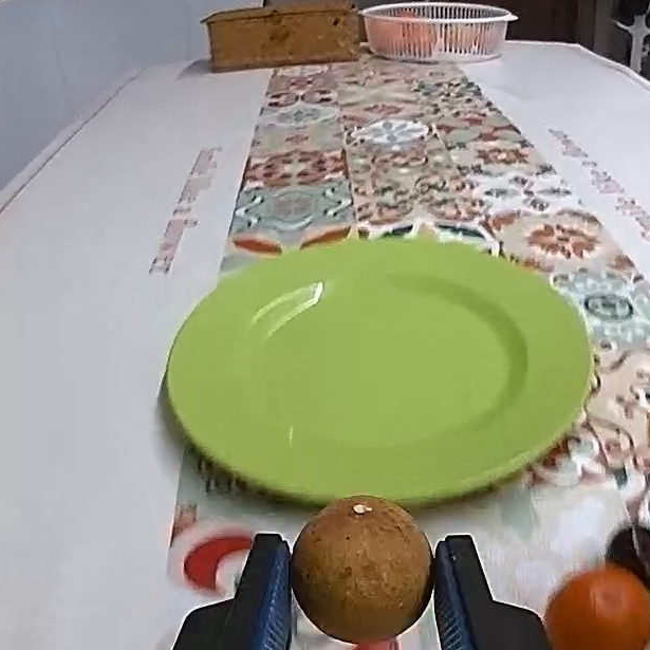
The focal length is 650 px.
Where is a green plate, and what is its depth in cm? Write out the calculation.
Location: (401, 369)
Opposite edges: (168, 366), (590, 375)
Apparent size = √((590 − 168)² + (375 − 366)²) = 422 px
True size ≈ 21.3 cm
Depth = focal length × true size ÷ apparent size = 650 × 21.3 ÷ 422 = 32.8 cm
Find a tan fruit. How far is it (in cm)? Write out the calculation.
Location: (359, 559)
Opposite edges: (361, 496), (361, 643)
Apparent size = 643 − 496 = 147 px
True size ≈ 2.8 cm
Depth = focal length × true size ÷ apparent size = 650 × 2.8 ÷ 147 = 12.4 cm
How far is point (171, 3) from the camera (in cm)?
168.7
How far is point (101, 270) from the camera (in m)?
0.459
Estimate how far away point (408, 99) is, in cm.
77.3
